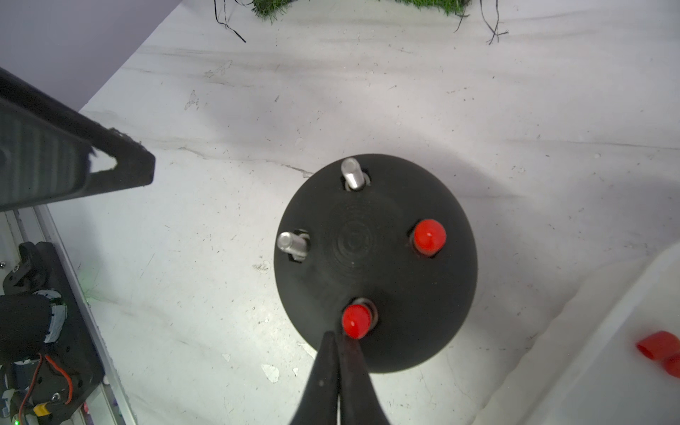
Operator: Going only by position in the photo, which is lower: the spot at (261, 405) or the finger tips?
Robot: The spot at (261, 405) is lower in the photo.
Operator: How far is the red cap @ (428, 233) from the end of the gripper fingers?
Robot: Around 54 mm to the red cap @ (428, 233).
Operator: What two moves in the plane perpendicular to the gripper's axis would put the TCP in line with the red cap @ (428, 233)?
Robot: The gripper should go 32 mm right and 42 mm up.
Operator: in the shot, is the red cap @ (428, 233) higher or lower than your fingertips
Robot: In the shot, the red cap @ (428, 233) appears higher than the fingertips.
